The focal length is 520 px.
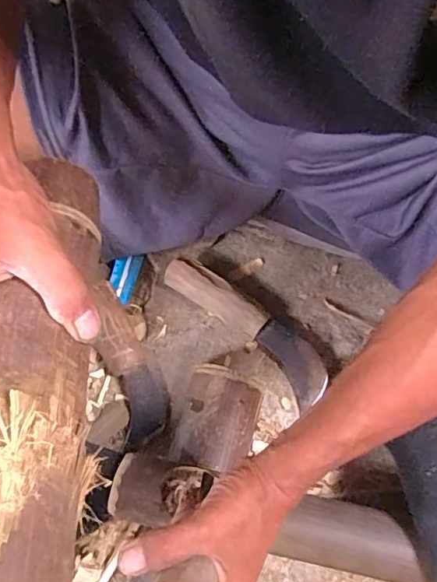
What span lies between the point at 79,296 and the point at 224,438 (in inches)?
11.09

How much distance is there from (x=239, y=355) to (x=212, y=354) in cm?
3.3

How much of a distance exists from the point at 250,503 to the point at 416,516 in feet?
0.662

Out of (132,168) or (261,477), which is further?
(132,168)

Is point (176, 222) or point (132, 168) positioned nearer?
point (132, 168)

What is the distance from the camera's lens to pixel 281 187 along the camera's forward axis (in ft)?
1.444

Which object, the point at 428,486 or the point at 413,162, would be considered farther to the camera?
the point at 428,486

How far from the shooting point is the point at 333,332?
1.984 feet

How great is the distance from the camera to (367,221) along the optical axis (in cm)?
42.6

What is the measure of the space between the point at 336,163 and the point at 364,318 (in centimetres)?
26.5

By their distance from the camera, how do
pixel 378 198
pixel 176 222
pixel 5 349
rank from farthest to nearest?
1. pixel 176 222
2. pixel 378 198
3. pixel 5 349

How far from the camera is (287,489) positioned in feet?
1.134

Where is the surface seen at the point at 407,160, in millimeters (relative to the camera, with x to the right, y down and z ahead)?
(135, -93, 367)

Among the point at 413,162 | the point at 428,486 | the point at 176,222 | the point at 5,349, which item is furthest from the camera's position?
the point at 176,222

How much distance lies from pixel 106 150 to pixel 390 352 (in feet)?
0.933

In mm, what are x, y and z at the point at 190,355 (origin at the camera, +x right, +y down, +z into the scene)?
(-32, 76, 605)

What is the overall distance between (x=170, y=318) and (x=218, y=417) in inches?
5.94

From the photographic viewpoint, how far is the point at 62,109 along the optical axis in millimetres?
424

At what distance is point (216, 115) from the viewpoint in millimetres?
411

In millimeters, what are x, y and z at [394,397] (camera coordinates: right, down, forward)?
(113, 68, 320)

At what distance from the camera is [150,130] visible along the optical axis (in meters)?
0.438

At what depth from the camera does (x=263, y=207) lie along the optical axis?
476 mm

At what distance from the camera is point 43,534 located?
0.739 feet
